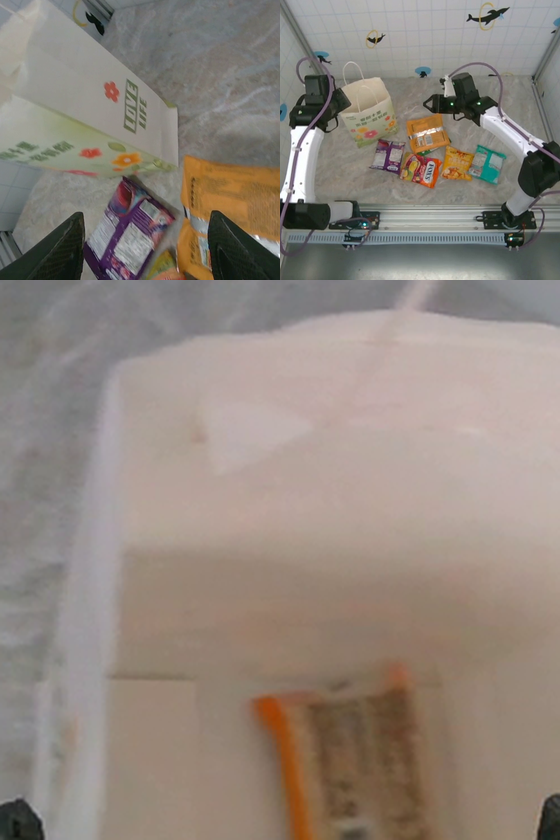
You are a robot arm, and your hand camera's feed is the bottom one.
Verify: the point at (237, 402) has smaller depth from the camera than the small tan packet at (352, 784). Yes.
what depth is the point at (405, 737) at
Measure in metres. Roughly 0.438 metres.
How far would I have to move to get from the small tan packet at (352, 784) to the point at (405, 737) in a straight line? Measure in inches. Roughly 1.5 inches.
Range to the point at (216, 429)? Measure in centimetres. Roughly 23.5 centimetres.
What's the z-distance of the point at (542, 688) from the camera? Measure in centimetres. Roughly 36.8 centimetres.
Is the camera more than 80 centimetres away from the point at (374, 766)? No.
